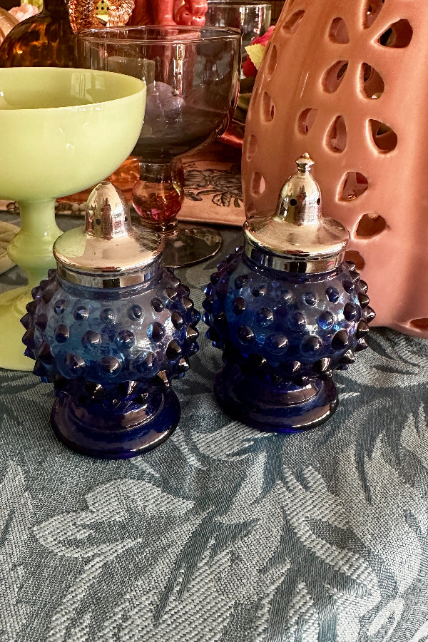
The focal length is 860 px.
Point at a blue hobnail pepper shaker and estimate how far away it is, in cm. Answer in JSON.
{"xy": [286, 312], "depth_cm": 30.8}
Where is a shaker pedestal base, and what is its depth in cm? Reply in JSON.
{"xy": [115, 426], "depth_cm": 32.2}
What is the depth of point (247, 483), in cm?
30.9
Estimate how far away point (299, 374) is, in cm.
31.5
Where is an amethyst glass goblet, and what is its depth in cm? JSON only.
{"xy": [171, 113], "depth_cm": 42.6}
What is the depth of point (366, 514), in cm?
29.7
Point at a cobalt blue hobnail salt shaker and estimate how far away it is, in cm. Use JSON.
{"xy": [111, 333], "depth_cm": 29.5}
